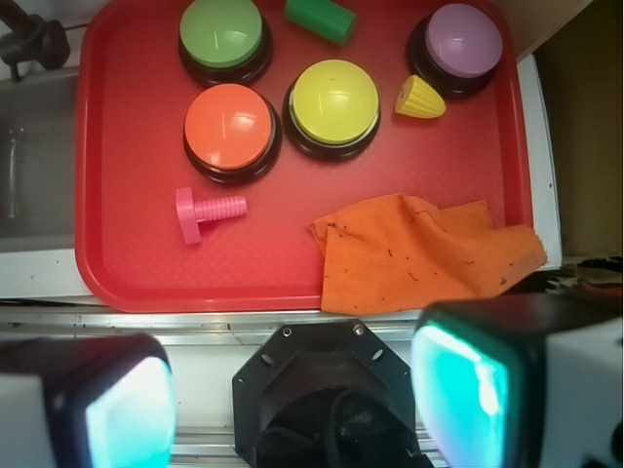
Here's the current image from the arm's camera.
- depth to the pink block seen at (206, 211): 27.4 centimetres
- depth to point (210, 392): 28.0 centimetres
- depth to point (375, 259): 28.2 centimetres
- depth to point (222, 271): 29.1 centimetres
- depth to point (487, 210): 29.3 centimetres
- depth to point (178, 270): 29.1 centimetres
